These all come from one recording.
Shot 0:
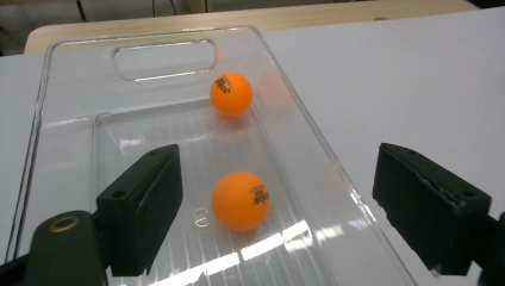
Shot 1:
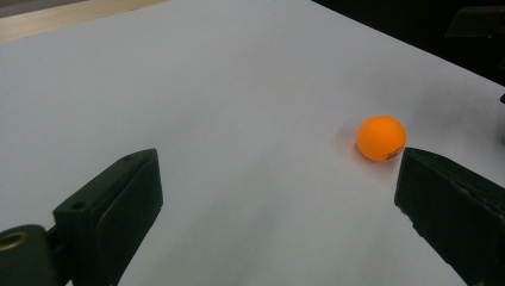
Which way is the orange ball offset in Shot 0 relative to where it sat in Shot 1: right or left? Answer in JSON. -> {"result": "left"}
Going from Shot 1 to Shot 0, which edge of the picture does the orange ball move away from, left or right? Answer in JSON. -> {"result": "right"}
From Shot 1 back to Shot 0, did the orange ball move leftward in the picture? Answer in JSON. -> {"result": "yes"}
